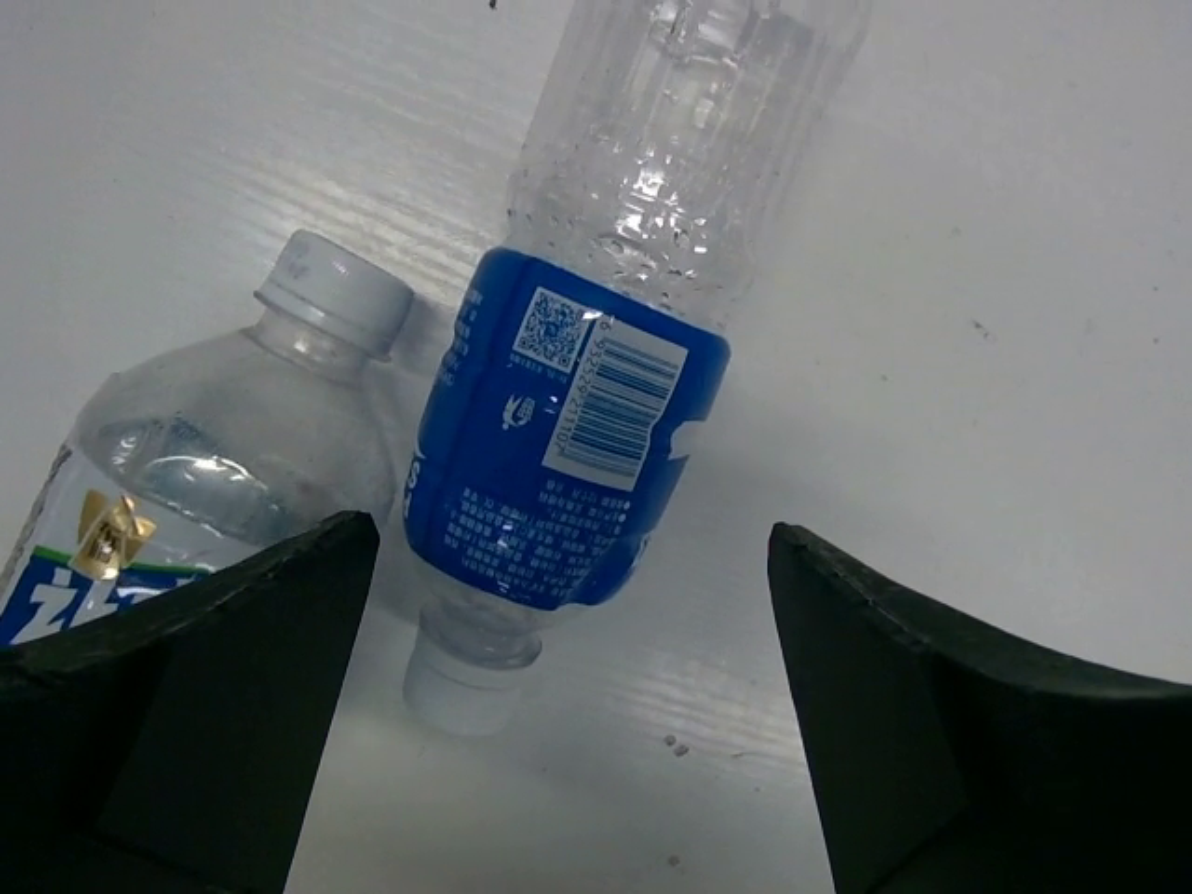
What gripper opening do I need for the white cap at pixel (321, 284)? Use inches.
0.7 inches
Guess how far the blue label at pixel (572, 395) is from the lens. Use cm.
14.7 centimeters
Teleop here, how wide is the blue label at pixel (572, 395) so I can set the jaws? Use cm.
5.8 centimeters
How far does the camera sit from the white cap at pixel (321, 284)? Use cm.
15.2 centimeters
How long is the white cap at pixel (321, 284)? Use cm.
3.0 centimeters
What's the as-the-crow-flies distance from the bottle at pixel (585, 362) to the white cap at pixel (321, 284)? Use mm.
59 millimeters
